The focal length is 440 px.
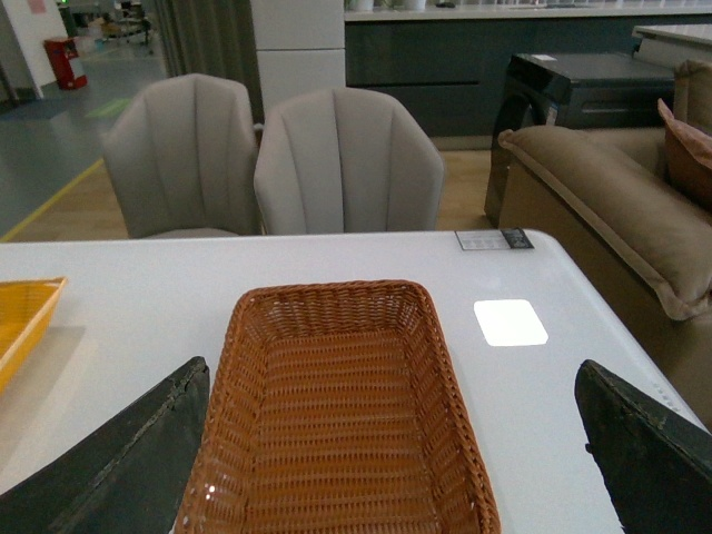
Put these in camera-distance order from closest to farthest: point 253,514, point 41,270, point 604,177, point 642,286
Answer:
point 253,514
point 41,270
point 642,286
point 604,177

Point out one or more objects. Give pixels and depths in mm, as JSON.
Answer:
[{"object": "basket", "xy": [346, 413], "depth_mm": 481}, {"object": "yellow tray", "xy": [22, 313], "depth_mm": 630}]

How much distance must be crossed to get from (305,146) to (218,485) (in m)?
0.842

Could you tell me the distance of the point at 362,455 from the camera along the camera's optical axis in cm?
44.0

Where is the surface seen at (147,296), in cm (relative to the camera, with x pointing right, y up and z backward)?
(-32.6, -3.8, -69.0)

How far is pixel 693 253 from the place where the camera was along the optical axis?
0.882m

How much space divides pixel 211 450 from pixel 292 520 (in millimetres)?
94

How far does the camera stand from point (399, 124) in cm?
104.1

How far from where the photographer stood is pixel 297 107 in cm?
104.7

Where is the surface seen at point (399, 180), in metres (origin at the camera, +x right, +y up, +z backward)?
(0.108, 0.222, -1.080)

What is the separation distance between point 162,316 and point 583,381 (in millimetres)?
647

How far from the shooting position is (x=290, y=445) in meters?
0.451

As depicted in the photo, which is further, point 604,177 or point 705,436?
point 604,177

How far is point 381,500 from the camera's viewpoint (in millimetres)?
403

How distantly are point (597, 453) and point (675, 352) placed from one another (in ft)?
3.367

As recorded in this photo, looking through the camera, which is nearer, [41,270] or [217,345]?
[217,345]

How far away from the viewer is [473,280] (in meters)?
0.728

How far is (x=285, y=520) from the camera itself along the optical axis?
38.8 cm
